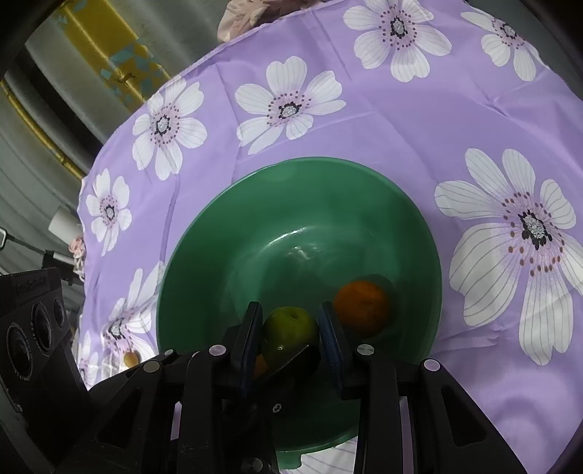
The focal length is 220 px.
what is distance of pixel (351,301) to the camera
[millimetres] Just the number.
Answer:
141
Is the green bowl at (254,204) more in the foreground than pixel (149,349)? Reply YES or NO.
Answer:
YES
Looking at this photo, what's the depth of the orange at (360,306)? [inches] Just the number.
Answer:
5.4
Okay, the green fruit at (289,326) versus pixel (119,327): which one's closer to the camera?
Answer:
green fruit at (289,326)
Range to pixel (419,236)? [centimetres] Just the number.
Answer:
10.7
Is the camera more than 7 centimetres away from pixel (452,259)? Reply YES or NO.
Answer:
YES
